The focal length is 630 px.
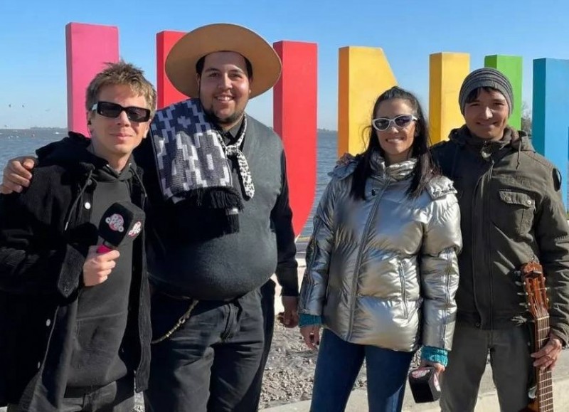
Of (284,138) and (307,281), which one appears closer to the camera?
(307,281)

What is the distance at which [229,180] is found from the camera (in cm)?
281

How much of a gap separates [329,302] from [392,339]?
35cm

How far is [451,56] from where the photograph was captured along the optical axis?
7703 millimetres

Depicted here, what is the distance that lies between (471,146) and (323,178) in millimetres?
21088

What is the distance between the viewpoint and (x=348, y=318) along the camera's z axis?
9.47 ft

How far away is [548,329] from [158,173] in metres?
1.99

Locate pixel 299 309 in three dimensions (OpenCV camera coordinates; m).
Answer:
(0.07, 0.50, 3.07)

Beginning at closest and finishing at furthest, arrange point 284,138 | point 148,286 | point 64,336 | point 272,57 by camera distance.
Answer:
1. point 64,336
2. point 148,286
3. point 272,57
4. point 284,138

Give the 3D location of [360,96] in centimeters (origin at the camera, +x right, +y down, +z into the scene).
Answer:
(82, -119, 689)

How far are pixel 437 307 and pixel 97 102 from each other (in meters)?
1.69

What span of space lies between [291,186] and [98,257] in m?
4.58

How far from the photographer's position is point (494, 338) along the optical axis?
311 cm

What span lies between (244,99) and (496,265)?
4.70 feet

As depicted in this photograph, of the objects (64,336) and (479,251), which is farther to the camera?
(479,251)

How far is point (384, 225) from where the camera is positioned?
111 inches

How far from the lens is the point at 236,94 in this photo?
294 cm

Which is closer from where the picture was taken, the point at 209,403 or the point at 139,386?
the point at 139,386

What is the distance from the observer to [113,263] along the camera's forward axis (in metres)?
2.24

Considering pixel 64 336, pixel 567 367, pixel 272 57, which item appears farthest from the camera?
pixel 567 367

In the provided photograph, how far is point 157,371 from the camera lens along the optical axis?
9.34 ft

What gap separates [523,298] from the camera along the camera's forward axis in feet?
10.0

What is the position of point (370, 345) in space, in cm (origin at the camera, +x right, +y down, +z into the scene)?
(39, 63, 288)
